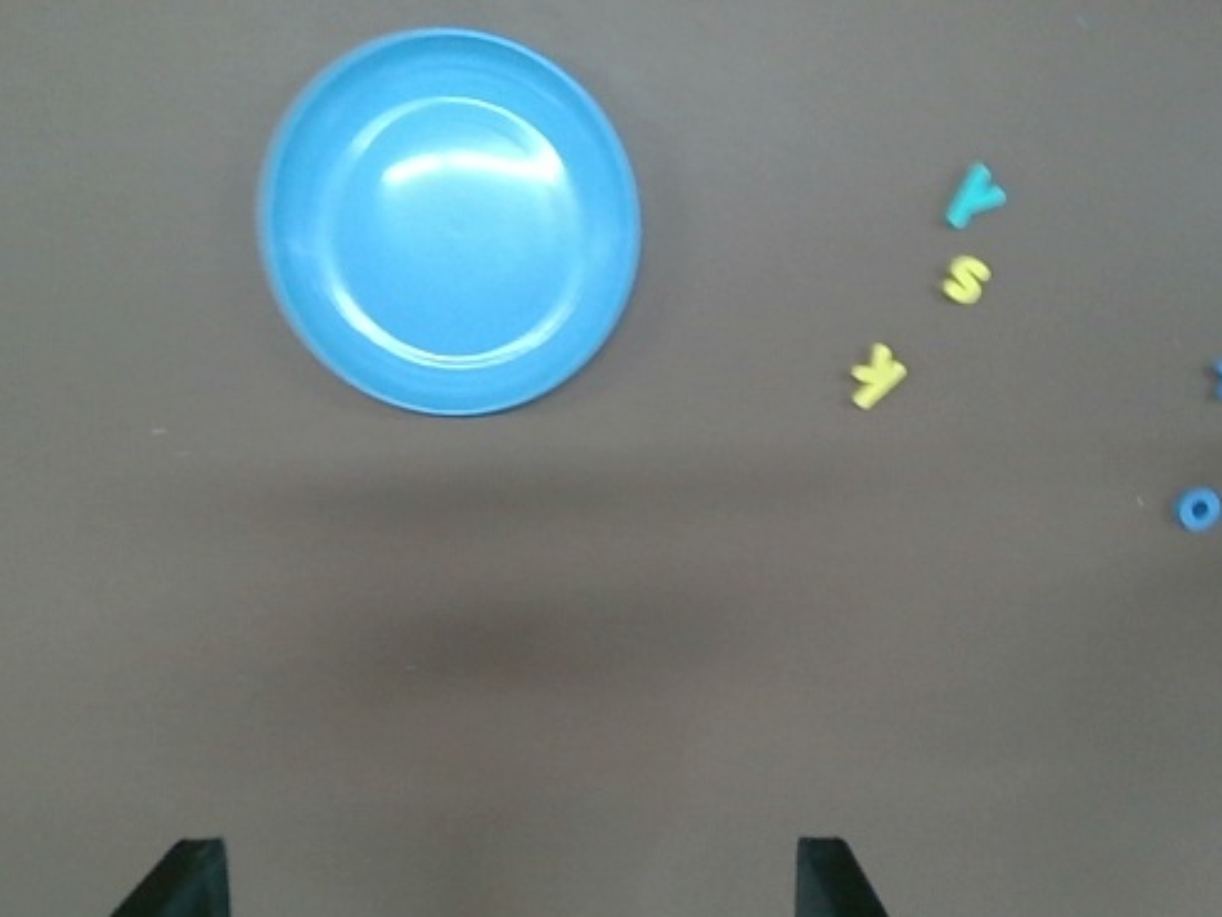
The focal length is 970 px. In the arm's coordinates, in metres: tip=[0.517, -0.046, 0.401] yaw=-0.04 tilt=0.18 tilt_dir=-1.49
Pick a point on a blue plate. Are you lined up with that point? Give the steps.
Blue plate: at (450, 209)
Where the gripper would land: (542, 416)
Error right in the picture ~ -0.048 m
Error up in the picture ~ 0.115 m
Picture right, in the arm's axes = (cos(yaw), sin(yaw)) = (cos(-0.04), sin(-0.04)) = (0.999, -0.040)
Picture up, in the arm's axes = (-sin(yaw), cos(yaw)) = (0.040, 0.999)
Move = error right * picture right + error up * picture up = -0.048 * (0.999, -0.040) + 0.115 * (0.040, 0.999) = (-0.043, 0.117) m
Target = tip + move = (0.517, -0.046) + (-0.043, 0.117) = (0.474, 0.071) m
Distance to move = sqrt((-0.043)**2 + 0.117**2) = 0.125 m
Lined up (within 0.02 m)? 0.125 >= 0.02, so no
